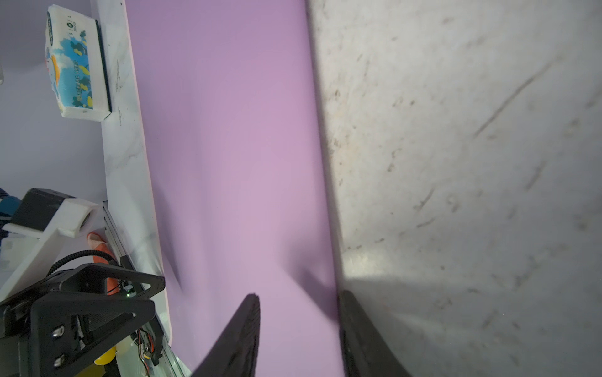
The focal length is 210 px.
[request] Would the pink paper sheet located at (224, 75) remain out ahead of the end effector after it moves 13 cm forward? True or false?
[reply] False
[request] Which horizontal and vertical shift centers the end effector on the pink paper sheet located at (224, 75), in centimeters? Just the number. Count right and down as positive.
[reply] -4.0, -8.4
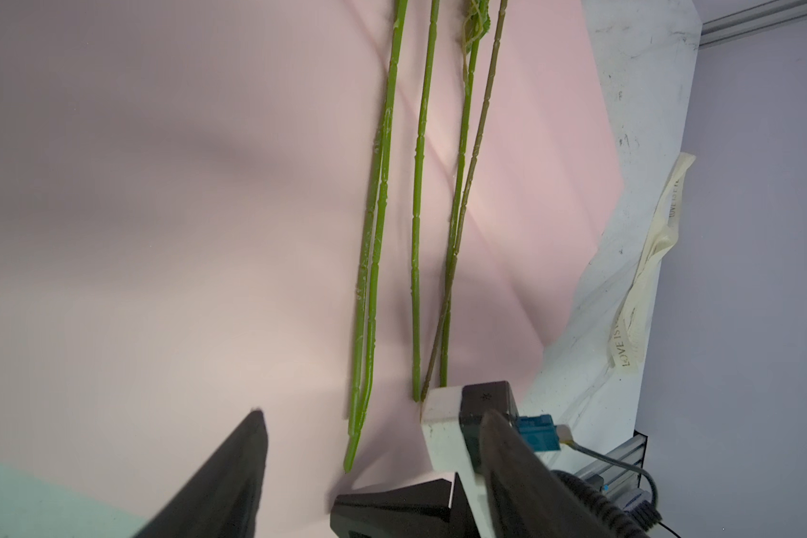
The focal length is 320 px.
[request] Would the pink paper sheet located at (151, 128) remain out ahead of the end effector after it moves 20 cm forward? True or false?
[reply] False
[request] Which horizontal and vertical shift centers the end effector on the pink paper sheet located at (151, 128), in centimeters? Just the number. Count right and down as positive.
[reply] -10.2, -6.7
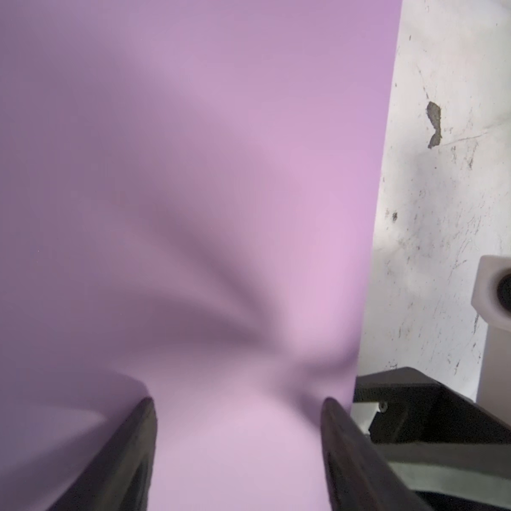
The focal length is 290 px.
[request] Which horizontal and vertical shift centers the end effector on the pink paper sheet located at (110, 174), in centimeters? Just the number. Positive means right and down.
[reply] -3.3, -7.1
